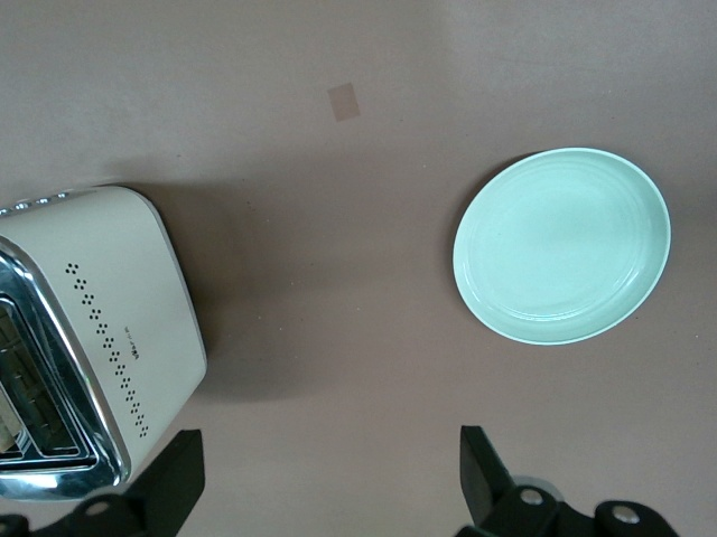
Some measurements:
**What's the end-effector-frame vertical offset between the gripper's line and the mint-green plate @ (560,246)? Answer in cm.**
up: 6.5 cm

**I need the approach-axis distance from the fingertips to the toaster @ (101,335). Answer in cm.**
about 18.0 cm

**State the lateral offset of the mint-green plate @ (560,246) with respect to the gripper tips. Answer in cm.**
right: 20.5 cm

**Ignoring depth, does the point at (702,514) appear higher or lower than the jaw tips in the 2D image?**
lower

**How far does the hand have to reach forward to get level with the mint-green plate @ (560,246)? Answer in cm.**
about 26.9 cm

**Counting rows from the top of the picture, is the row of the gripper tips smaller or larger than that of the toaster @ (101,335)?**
larger

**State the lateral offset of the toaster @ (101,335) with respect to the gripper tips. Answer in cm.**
left: 19.8 cm

